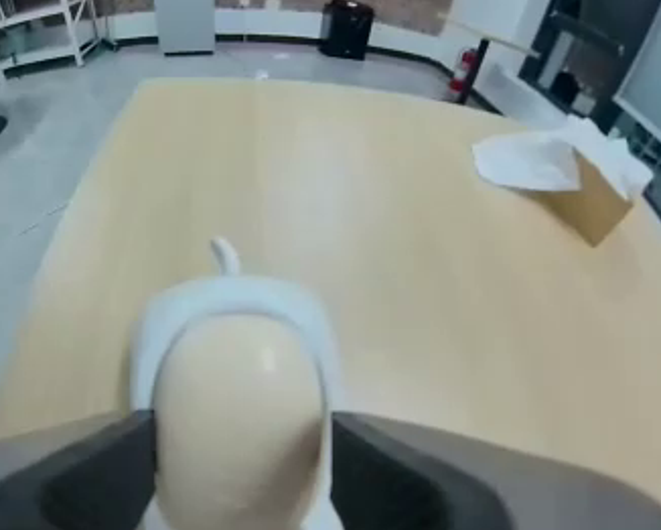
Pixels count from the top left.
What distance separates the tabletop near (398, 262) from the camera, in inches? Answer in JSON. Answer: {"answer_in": 9.5}
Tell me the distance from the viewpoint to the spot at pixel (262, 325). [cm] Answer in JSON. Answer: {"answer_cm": 9.4}
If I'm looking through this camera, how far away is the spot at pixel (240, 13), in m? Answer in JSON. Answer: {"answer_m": 2.458}
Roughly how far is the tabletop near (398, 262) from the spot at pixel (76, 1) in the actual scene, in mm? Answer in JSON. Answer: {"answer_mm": 3411}
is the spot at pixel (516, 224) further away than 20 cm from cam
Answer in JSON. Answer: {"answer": true}
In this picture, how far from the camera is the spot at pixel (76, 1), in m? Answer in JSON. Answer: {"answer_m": 1.548}
